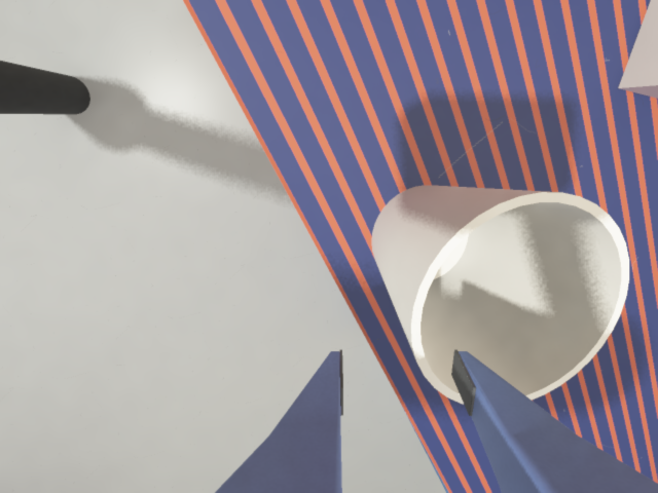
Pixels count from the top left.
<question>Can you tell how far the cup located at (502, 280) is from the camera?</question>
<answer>17.5 centimeters</answer>
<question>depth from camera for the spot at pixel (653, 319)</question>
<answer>24.9 centimeters</answer>
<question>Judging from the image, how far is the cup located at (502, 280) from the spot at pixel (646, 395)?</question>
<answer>20.0 centimeters</answer>
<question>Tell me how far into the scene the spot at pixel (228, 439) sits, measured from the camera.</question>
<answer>135.1 centimeters</answer>
